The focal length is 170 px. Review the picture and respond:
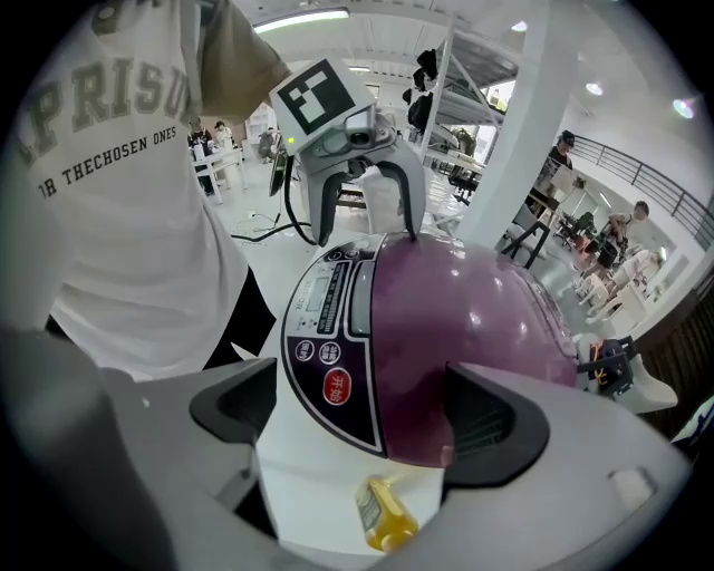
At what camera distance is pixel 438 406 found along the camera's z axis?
0.281ft

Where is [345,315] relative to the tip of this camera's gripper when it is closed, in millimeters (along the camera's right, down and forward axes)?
(-6, -26, 23)

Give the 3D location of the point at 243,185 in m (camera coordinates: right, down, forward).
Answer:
(-2.187, -1.760, 2.465)

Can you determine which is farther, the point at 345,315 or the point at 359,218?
the point at 359,218

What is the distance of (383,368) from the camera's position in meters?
0.10

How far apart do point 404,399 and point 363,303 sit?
7.5 centimetres

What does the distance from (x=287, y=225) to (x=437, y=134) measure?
1.80 meters

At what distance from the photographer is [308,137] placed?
0.12m

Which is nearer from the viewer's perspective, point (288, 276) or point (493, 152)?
point (493, 152)

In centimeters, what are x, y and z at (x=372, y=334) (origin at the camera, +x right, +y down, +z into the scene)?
(0.7, 3.8, 11.6)

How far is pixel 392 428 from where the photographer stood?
80 mm

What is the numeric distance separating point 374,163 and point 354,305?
5.69 inches

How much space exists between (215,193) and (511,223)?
12.158ft

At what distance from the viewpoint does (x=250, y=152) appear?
3.17 meters

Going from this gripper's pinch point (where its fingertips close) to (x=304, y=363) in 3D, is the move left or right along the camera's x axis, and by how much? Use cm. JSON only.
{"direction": "left", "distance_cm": 3.5}

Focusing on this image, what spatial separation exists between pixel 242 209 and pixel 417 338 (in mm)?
2807

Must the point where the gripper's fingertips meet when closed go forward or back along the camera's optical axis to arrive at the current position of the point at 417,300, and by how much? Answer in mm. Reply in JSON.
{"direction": "forward", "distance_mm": 23}

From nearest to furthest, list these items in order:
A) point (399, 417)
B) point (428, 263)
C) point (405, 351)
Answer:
1. point (399, 417)
2. point (405, 351)
3. point (428, 263)

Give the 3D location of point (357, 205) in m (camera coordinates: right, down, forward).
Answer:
(-0.053, -0.816, 1.724)

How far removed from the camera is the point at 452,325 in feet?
0.37

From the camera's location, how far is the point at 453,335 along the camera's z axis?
0.11 meters

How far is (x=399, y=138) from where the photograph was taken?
0.14 m

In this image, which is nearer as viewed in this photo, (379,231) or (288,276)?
(379,231)

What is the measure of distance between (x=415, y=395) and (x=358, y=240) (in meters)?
0.18

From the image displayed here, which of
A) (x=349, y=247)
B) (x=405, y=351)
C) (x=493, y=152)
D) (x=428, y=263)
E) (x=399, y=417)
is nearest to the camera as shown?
(x=399, y=417)

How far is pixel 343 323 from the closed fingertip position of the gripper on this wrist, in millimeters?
28

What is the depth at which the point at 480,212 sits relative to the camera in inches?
36.08
